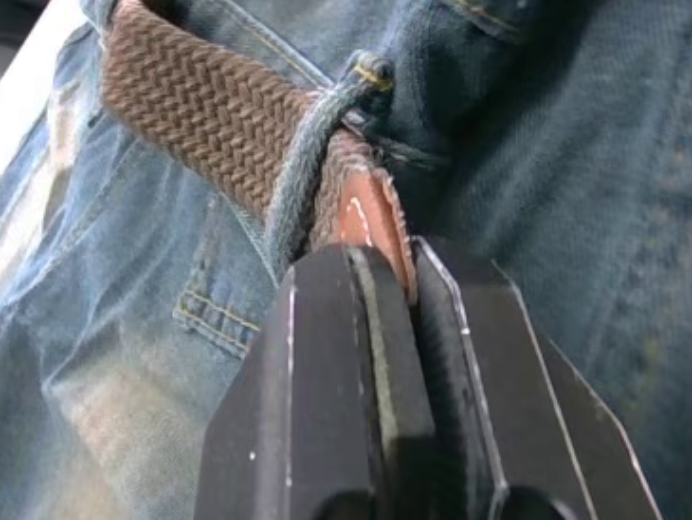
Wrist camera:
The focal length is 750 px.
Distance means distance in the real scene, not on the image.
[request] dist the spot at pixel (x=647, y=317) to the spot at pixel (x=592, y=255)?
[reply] 1.4 cm
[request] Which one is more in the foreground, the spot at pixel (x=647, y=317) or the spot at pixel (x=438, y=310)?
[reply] The spot at pixel (x=438, y=310)
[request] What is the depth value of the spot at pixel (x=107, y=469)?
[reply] 21.5 cm
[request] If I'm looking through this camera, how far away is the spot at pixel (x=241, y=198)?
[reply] 14.6 cm
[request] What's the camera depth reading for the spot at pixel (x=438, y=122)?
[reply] 13.5 cm
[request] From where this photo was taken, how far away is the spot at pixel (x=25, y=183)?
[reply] 47.5 cm
